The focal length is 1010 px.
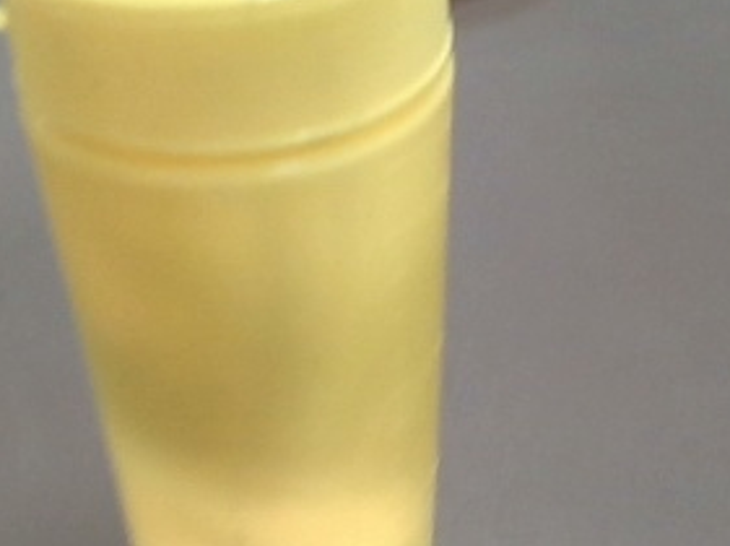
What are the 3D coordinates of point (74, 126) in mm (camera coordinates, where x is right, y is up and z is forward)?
(-36, 18, 122)

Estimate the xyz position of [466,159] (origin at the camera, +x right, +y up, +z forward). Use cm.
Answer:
(3.8, 4.3, 38.2)

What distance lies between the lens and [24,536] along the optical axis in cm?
25.0

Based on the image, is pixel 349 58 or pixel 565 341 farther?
pixel 565 341

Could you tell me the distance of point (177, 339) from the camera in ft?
0.46

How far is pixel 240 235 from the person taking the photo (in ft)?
0.42

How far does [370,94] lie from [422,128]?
0.042ft

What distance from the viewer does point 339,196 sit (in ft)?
0.42

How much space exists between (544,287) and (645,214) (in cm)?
5.6

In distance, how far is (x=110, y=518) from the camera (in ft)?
0.83

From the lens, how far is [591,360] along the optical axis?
0.30m

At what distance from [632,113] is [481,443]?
7.45 inches

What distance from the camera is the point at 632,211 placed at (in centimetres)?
35.5

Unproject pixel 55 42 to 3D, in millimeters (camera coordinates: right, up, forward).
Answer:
(-37, 27, 117)

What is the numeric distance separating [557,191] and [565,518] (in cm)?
14.5

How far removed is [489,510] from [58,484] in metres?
0.11

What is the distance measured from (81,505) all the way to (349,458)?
0.12 m

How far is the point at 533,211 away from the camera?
0.36 m

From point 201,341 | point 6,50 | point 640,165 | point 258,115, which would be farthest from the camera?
point 6,50

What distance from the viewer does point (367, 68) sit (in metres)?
0.12

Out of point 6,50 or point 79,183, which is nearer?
point 79,183

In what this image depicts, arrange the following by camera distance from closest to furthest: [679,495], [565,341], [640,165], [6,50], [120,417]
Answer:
[120,417] < [679,495] < [565,341] < [640,165] < [6,50]

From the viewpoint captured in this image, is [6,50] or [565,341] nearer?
[565,341]
